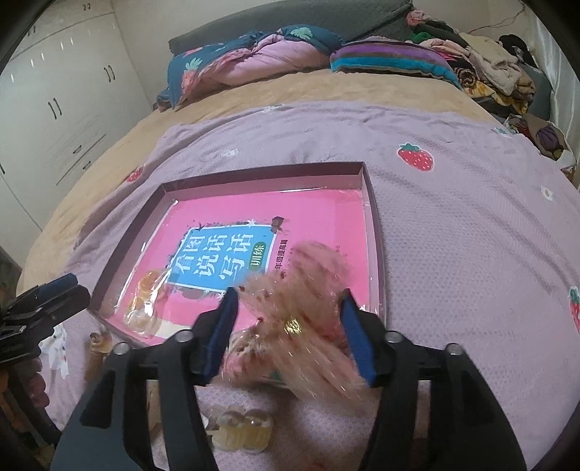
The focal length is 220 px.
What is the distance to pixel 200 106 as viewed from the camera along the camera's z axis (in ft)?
2.777

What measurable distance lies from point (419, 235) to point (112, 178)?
837 millimetres

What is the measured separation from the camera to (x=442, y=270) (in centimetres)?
16.7

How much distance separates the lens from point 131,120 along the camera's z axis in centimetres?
181.3

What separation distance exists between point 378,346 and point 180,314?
19.0 centimetres

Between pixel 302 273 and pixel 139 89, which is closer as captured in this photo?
pixel 302 273

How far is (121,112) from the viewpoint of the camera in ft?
5.426

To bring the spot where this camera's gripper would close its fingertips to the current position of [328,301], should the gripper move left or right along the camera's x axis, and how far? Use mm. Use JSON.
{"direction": "right", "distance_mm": 25}

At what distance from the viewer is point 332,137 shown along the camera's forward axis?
1.134 ft

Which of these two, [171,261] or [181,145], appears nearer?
[171,261]

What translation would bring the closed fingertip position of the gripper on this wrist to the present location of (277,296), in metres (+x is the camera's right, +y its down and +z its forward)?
(-0.008, 0.002, 0.013)

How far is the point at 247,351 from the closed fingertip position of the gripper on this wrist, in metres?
0.047

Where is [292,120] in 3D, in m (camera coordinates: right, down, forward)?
(0.009, -0.244, 0.417)

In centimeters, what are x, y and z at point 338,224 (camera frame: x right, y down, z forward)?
(5.3, -1.4, 23.0)

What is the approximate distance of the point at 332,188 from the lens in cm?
26.5

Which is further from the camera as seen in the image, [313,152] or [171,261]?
[313,152]

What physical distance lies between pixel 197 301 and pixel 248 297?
84mm

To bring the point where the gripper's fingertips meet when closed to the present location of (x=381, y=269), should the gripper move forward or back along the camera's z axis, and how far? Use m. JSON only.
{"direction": "forward", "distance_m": 0.022}

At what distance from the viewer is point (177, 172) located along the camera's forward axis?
373 millimetres

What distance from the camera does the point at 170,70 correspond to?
0.891 meters

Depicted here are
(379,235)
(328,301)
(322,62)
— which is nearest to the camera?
(328,301)

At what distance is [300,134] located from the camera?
0.370 meters

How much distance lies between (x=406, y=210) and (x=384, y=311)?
5.34 inches

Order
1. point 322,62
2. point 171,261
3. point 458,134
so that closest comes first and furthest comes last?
point 171,261 → point 458,134 → point 322,62

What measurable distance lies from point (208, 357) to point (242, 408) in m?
0.109

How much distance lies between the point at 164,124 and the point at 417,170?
1.061 m

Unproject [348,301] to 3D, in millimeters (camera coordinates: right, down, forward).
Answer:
(30, 32, 105)
